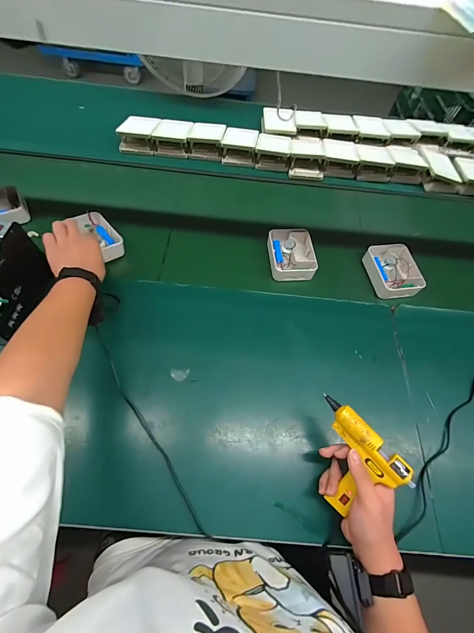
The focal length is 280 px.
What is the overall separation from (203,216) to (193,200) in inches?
2.34

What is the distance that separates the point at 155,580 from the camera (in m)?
0.26

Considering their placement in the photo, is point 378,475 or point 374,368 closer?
point 378,475

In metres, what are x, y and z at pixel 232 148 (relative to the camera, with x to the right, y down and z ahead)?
(-0.013, -0.493, 0.835)

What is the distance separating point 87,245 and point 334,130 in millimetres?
857

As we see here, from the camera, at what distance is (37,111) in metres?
1.01

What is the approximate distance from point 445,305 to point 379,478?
30.18 inches

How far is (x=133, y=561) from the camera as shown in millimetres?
482

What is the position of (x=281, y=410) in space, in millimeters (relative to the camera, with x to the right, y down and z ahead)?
(90, 190, 577)

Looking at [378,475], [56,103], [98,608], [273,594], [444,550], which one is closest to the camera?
[98,608]

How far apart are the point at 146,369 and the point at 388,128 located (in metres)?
1.04

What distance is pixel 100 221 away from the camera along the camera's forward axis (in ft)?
2.19

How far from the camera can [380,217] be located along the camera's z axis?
2.603 ft

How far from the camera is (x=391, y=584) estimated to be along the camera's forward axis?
35.6cm

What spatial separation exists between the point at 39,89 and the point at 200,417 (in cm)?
123.2

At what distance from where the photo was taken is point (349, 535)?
410mm

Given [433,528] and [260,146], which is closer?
[433,528]

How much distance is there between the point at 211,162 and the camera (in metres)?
0.85

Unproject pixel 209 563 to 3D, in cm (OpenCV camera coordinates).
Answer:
(-3.6, 33.0, 38.1)

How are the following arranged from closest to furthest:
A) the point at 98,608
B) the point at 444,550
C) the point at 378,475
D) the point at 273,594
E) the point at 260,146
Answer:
the point at 98,608 < the point at 273,594 < the point at 378,475 < the point at 444,550 < the point at 260,146

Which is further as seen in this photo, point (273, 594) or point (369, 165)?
point (369, 165)

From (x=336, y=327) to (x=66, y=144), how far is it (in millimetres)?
1210

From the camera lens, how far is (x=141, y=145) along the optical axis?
0.84m
